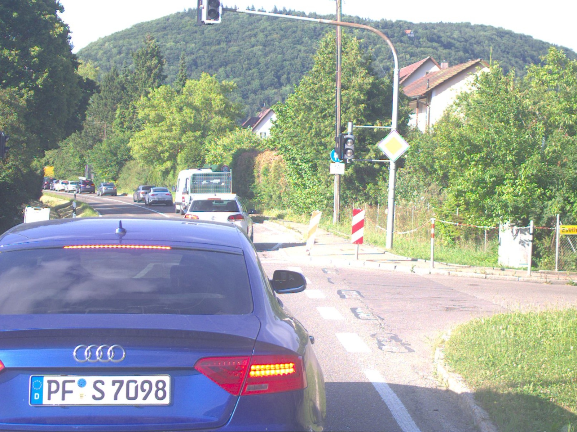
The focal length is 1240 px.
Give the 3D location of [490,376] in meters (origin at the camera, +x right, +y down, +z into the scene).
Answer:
(1.56, 1.23, 9.57)

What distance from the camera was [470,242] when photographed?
34.7m

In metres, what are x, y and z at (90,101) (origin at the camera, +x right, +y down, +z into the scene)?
(-11.78, -6.79, 73.46)

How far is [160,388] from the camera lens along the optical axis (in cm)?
462

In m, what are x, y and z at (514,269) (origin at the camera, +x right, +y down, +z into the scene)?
(4.92, 1.16, 26.94)

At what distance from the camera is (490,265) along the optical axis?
27.6 meters

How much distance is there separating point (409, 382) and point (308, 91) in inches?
1858

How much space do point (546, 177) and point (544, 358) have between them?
17.3m

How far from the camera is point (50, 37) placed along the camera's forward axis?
233 feet

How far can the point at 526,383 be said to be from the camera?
367 inches

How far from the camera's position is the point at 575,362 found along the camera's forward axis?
1079cm

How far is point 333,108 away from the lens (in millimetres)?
53386

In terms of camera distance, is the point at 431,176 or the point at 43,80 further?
the point at 43,80

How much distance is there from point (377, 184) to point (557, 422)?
4615cm

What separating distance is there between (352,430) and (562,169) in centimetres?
2067

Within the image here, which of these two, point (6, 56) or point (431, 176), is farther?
point (6, 56)

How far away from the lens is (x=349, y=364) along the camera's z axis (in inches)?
441

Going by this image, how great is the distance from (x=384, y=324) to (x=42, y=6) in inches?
2356

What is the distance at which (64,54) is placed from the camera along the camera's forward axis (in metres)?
71.4

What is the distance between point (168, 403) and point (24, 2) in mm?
68742

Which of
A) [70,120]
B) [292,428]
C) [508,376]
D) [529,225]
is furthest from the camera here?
[70,120]

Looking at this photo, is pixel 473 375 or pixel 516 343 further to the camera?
pixel 516 343

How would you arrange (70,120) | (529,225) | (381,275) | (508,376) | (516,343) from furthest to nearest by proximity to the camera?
(70,120) → (529,225) → (381,275) → (516,343) → (508,376)
